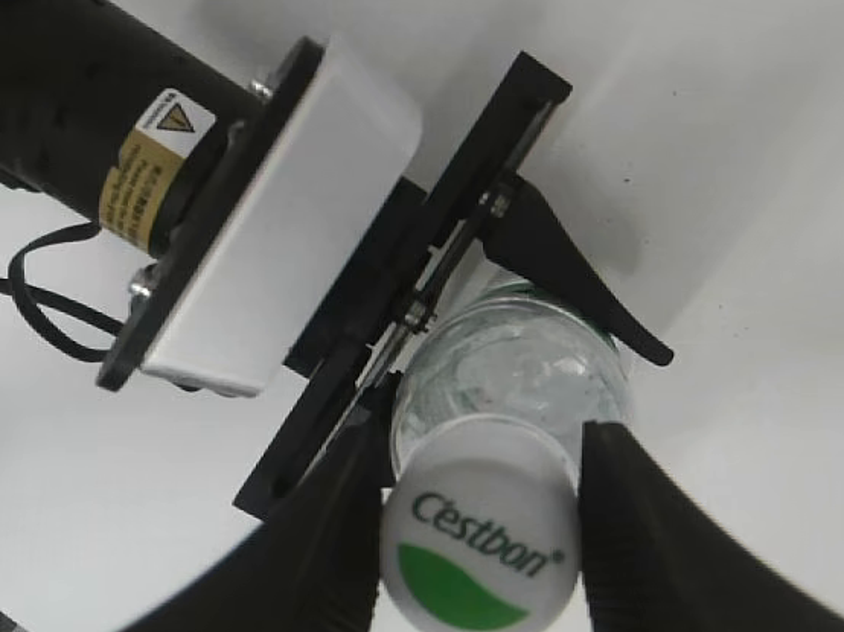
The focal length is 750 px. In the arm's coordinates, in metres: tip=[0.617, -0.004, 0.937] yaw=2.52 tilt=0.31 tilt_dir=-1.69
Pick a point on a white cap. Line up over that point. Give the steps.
White cap: at (480, 562)
Spot straight below the gripper: (484, 480)
Error right in the picture ≈ 0.003 m
Error up in the picture ≈ -0.002 m
Picture right, in the arm's axes = (cos(yaw), sin(yaw)) = (cos(2.52), sin(2.52)) = (-0.813, 0.582)
Picture up, in the arm's axes = (-sin(yaw), cos(yaw)) = (-0.582, -0.813)
Move = error right × picture right + error up × picture up = 0.003 × (-0.813, 0.582) + (-0.002) × (-0.582, -0.813) = (-0.001, 0.003) m
Target = tip + move = (0.617, -0.004) + (-0.001, 0.003) = (0.616, -0.001) m
Distance to move = √((-0.001)² + 0.003²) = 0.003 m
Lined up already (within 0.02 m)? 0.003 < 0.02, so yes
